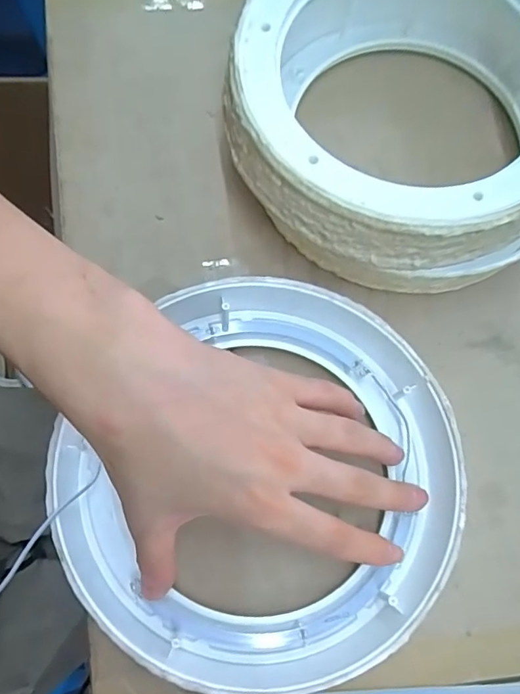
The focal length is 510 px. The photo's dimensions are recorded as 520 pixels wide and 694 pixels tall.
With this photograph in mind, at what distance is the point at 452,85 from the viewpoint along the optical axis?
38.0 cm

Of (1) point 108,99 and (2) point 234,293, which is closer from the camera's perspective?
(2) point 234,293

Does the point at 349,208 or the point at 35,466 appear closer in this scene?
the point at 349,208

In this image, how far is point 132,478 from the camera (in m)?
0.201

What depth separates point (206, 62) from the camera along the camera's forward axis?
1.238ft

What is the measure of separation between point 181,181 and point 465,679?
34.4 centimetres

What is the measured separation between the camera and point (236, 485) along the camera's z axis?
0.691 ft

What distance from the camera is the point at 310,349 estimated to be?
1.017 feet

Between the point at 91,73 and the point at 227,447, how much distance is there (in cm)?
31.0

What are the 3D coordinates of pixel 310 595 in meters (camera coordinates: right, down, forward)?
(0.028, 0.138, 0.269)

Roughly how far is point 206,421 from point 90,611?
12.3 cm

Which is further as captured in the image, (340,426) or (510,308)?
(510,308)

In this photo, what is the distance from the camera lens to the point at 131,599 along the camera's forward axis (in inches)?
10.26

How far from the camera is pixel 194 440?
0.642 feet

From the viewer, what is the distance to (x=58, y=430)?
0.260m

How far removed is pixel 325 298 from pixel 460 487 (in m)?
0.125

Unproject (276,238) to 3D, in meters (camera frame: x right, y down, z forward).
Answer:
(0.010, -0.067, 0.339)

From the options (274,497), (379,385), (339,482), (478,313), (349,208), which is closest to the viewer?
(274,497)

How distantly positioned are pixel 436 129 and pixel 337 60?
0.084m

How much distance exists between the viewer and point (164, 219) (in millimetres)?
342

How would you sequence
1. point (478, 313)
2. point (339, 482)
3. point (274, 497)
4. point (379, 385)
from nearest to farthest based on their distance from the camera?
point (274, 497)
point (339, 482)
point (379, 385)
point (478, 313)

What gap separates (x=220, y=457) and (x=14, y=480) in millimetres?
239

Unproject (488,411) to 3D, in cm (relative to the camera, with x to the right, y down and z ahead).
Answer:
(13.9, 4.1, 31.9)
